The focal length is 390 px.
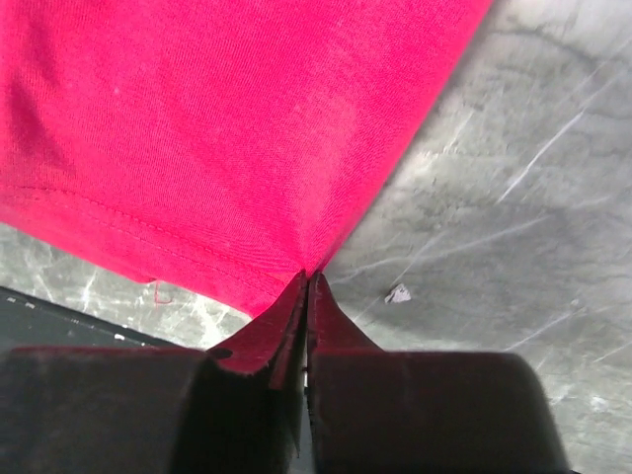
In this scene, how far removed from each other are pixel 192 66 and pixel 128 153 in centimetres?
4.1

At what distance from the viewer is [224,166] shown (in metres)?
0.128

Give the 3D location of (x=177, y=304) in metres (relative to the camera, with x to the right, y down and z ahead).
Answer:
(-0.067, 0.032, 0.177)

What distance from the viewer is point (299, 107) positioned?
0.113 metres

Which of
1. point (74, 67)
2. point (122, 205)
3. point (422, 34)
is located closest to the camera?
point (422, 34)

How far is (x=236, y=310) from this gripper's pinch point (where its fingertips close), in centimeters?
4.1

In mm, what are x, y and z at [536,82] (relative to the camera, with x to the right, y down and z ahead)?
(54, -39, 98)

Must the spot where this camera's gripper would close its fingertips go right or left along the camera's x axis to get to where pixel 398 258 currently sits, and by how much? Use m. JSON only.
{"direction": "right", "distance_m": 0.031}

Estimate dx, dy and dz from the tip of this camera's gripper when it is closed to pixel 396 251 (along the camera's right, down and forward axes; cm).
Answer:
(3.0, -1.3, -1.4)

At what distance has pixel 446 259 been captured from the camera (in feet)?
0.433

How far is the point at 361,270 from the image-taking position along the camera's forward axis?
0.143 metres

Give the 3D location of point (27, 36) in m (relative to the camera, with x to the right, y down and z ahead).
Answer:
(-0.092, -0.062, 0.119)

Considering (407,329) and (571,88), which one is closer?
(571,88)

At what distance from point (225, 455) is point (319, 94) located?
93 mm

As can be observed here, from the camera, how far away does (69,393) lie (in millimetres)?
32

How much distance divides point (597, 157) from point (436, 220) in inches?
1.83

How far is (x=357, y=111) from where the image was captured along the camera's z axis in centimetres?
10.7

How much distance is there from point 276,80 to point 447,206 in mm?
64

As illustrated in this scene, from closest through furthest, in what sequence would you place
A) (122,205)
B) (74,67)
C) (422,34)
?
(422,34)
(74,67)
(122,205)

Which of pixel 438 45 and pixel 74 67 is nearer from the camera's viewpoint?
pixel 438 45

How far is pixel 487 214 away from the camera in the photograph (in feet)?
0.395

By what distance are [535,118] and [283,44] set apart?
7.0 cm

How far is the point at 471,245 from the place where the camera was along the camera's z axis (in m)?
0.127

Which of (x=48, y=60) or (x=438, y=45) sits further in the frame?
(x=48, y=60)

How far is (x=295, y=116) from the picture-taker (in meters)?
0.114

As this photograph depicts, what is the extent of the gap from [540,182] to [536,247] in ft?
0.074

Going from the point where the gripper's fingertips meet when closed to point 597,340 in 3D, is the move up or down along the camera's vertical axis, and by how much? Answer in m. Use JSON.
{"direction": "down", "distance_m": 0.019}
